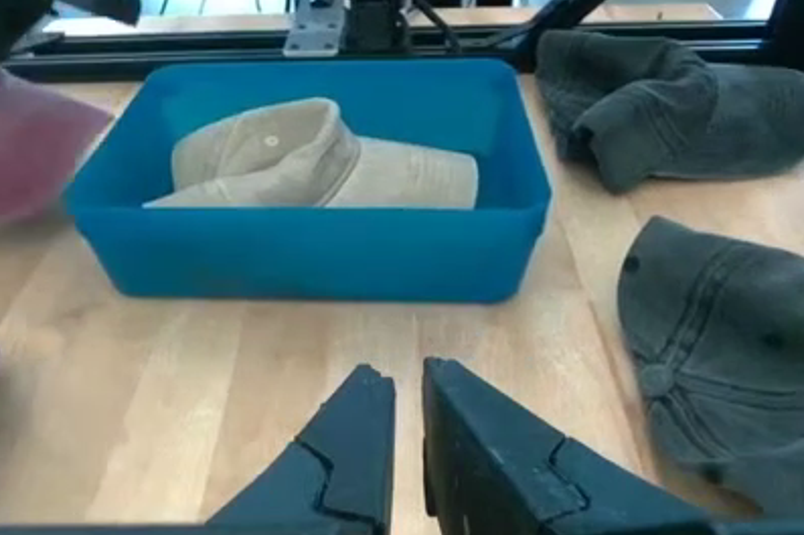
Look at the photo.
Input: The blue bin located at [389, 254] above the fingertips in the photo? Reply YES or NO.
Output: YES.
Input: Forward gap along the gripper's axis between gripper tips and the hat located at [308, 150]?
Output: 26.8 cm from the fingertips.
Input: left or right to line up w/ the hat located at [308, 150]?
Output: Left, judging by the image.
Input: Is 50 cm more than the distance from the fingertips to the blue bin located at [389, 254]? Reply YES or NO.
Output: YES.
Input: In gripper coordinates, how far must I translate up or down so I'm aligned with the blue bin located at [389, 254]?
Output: Shift 5.5 cm down.
